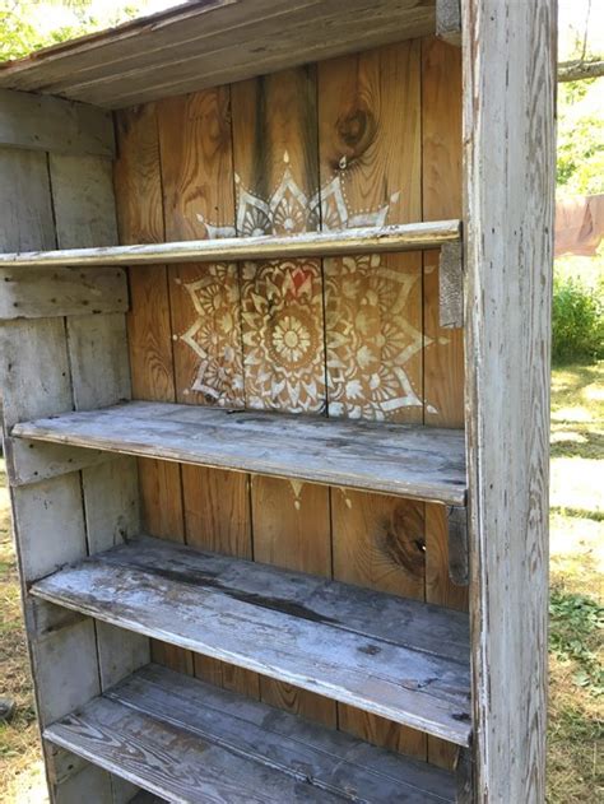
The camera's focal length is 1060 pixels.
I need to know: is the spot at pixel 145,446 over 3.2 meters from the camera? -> No
